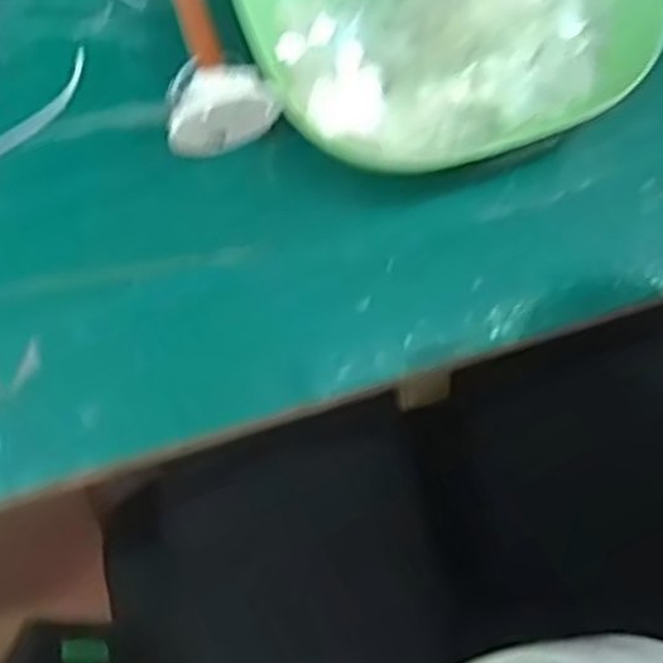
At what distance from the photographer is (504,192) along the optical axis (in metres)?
0.318

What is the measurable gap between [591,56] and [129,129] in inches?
6.58

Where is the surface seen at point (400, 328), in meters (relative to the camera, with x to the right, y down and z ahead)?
(0.024, -0.001, 0.311)

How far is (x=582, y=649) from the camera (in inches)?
16.27

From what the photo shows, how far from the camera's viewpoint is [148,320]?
0.975 ft

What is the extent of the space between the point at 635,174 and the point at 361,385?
127 millimetres

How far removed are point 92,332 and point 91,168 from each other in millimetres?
61

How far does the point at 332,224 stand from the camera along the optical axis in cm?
31.0

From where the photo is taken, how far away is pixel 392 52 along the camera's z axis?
1.050 ft

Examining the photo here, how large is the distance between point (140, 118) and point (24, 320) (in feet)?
0.277

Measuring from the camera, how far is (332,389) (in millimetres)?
307

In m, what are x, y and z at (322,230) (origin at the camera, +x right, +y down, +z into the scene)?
(-0.004, -0.036, 0.310)

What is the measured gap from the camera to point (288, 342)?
30.7 cm

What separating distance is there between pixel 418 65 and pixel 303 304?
0.098 m

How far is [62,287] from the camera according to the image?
0.294 m

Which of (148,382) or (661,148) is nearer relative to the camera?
(148,382)

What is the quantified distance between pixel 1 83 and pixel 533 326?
210 mm

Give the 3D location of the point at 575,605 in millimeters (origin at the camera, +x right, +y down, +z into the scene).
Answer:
(128, 146, 473)

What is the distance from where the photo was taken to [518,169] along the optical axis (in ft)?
1.047
